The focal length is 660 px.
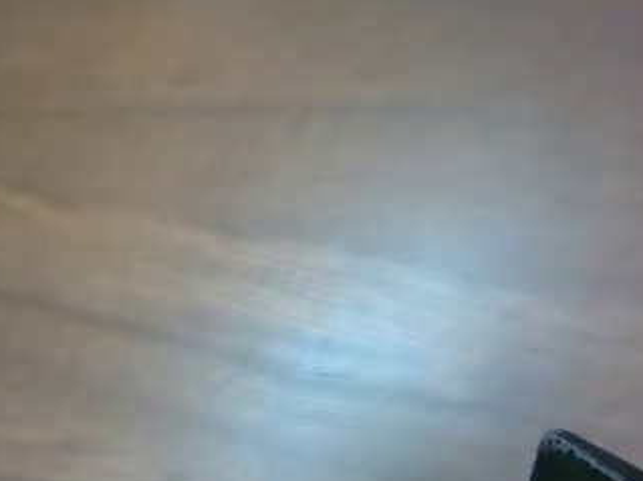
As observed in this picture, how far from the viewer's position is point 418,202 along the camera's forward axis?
44.7 centimetres

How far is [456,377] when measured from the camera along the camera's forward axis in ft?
1.37

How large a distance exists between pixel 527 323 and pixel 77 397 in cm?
29.7

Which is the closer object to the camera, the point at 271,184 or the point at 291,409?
the point at 291,409

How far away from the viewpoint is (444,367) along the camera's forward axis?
420 millimetres

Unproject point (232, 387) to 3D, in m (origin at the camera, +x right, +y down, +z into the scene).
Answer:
(-0.059, 0.096, 0.428)

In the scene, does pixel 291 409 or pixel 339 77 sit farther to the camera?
pixel 339 77

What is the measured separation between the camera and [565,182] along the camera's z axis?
441mm

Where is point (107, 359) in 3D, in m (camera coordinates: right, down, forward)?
(-0.149, 0.083, 0.440)

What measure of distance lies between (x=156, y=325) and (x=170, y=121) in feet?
0.50

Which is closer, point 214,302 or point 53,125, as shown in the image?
point 214,302

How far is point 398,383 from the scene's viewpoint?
1.378ft

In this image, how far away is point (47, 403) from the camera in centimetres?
43.6

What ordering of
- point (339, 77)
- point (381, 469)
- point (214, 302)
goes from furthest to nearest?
point (339, 77)
point (214, 302)
point (381, 469)

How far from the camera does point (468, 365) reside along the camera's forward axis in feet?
1.38

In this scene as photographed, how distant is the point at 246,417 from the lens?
42.2cm

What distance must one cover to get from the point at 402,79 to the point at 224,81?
12.8 cm

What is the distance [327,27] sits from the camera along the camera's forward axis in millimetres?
485

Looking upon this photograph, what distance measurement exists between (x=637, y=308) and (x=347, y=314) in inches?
6.60

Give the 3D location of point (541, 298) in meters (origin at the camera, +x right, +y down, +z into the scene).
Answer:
(0.130, 0.035, 0.425)

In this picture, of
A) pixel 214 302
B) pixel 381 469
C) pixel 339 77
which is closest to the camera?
pixel 381 469

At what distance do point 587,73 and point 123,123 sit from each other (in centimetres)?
32.3

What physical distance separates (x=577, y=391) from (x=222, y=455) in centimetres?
21.6
